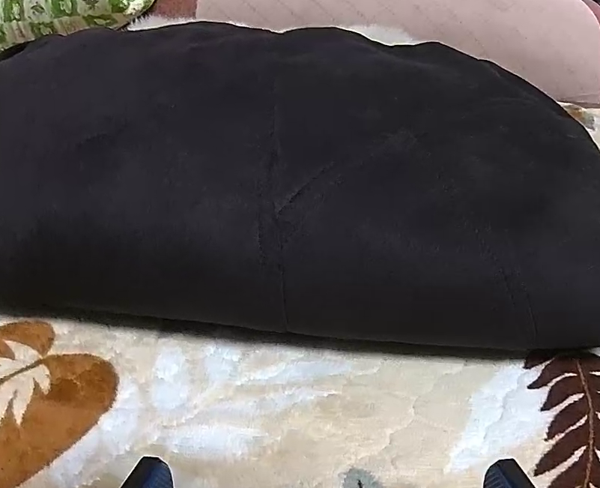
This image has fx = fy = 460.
Comparing the surface at (x=255, y=451) and the surface at (x=381, y=66), the smaller distance from the camera belongs to the surface at (x=255, y=451).
Looking at the surface at (x=254, y=483) and the surface at (x=183, y=271), the camera sits closer to the surface at (x=254, y=483).
The distance from the camera to the surface at (x=254, y=291) is 17.2 centimetres.
